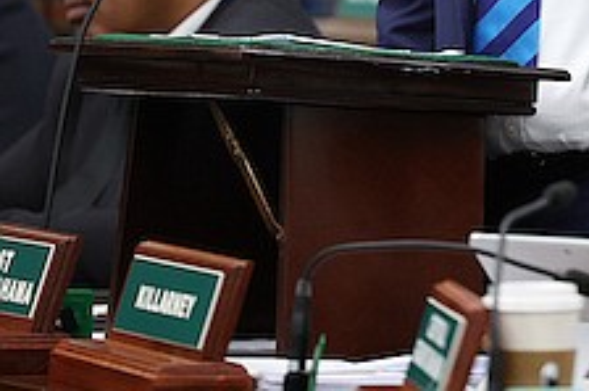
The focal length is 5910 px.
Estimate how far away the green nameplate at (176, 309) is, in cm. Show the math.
Edge pixels: (123, 286), (216, 312)
Real size ≈ 9.6 cm
Apparent size = √((216 - 123)² + (312 - 286)²) = 97 px
Distance from the camera = focal length · real size / apparent size = 5910 · 9.6 / 97 = 584.9 cm
